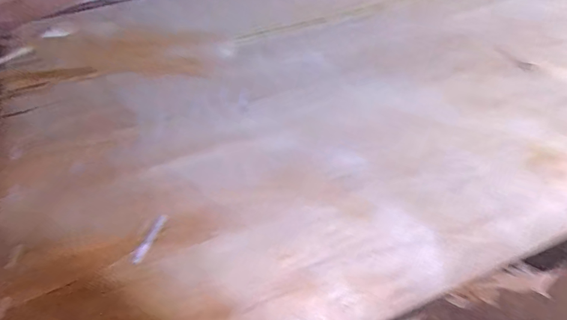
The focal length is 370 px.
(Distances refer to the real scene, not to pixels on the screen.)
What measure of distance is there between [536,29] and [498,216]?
79.9cm

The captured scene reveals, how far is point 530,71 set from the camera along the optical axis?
1.034 meters

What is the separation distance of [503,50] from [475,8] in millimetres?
221

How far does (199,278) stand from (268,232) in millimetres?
159

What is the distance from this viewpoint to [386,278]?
2.295 feet

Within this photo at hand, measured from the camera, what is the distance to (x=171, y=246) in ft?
2.366

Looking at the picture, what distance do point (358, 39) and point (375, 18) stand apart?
115 mm

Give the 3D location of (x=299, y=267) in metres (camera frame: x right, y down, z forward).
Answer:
(0.031, 0.207, 0.711)

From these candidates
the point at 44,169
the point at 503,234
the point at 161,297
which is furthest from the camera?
the point at 44,169

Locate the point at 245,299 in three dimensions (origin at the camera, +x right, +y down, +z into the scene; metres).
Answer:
(-0.069, 0.257, 0.680)

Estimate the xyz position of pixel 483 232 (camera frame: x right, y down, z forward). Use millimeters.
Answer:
(402, 146, 744)

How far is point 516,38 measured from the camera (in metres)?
1.191

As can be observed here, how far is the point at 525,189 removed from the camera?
0.784 metres

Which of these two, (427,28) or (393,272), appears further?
(427,28)

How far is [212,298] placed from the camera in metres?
0.681

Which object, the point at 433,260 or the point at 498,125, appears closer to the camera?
the point at 433,260

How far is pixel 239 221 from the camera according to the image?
2.488 feet

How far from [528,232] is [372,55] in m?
0.633

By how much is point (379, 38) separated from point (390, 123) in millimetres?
346

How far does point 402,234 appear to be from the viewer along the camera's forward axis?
746mm

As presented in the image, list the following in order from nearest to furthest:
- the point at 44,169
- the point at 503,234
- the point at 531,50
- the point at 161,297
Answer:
the point at 161,297
the point at 503,234
the point at 44,169
the point at 531,50

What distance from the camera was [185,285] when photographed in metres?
0.687

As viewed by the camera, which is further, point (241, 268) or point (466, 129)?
point (466, 129)
